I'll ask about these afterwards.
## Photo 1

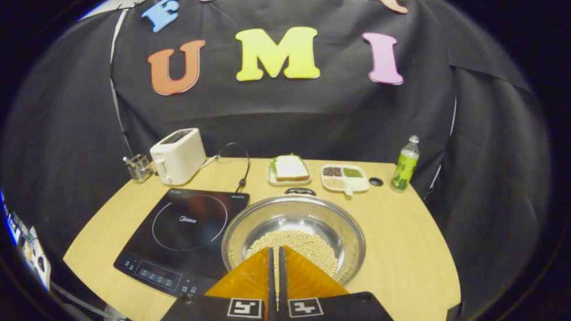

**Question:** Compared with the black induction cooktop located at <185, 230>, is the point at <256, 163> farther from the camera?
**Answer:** yes

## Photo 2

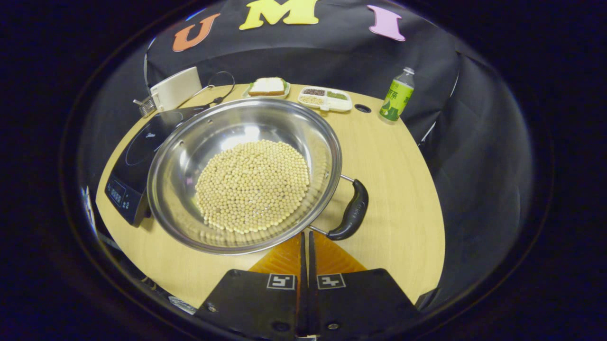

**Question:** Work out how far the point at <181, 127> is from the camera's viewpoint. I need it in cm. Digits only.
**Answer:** 18.1

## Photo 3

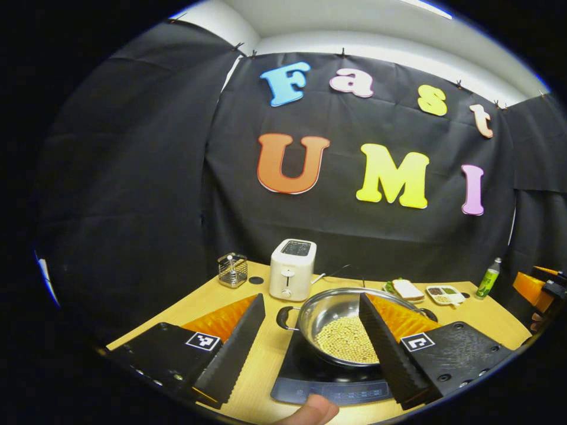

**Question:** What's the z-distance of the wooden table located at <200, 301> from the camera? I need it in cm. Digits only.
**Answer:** 42.9

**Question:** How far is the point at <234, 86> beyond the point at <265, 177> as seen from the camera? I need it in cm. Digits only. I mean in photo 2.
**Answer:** 28.6

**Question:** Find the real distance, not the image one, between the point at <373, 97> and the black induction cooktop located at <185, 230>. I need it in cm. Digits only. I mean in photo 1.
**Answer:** 89.6

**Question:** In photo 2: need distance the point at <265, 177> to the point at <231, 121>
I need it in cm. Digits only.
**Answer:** 13.4

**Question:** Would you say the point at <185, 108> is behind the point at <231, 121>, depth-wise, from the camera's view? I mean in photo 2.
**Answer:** yes

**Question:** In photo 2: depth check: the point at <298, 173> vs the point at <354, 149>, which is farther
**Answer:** point at <354, 149>

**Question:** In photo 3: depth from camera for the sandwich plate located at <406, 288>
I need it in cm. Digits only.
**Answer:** 50.4

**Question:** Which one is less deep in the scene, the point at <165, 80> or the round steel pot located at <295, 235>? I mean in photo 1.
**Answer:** round steel pot located at <295, 235>

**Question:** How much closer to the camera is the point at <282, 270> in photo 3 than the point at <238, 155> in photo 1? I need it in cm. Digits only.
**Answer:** 42.0

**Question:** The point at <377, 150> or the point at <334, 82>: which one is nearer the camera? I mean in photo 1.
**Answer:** point at <334, 82>

